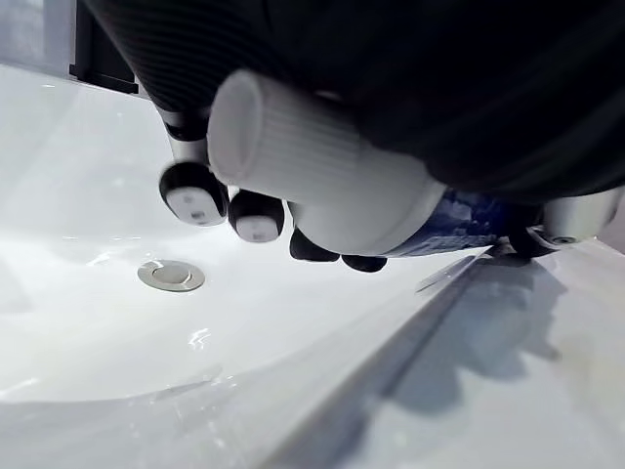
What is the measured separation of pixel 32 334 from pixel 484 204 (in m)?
0.218

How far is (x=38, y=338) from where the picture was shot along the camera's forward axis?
0.492ft

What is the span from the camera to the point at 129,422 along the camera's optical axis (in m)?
0.108

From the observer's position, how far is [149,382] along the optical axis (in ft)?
0.450

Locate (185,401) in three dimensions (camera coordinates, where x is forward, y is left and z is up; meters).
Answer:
(0.118, 0.054, -0.063)

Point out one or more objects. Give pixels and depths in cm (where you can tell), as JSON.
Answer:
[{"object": "red-and-blue toothpaste tube", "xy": [312, 176], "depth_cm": 6.3}, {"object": "round metal drain", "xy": [171, 277]}]

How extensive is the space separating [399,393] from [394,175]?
113mm

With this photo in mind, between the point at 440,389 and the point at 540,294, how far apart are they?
4.50 inches

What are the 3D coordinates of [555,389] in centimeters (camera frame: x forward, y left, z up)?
(13.7, -11.0, -6.7)

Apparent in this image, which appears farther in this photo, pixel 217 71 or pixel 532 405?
pixel 532 405

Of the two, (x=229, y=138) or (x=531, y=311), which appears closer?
(x=229, y=138)

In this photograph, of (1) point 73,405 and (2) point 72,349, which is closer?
(1) point 73,405

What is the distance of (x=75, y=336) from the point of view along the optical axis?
0.158 meters

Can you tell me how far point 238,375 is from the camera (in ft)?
0.435

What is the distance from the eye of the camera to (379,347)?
16.2 cm

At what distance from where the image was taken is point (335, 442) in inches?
4.37

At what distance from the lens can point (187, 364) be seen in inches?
5.93

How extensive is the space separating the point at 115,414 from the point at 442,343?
15.9 centimetres
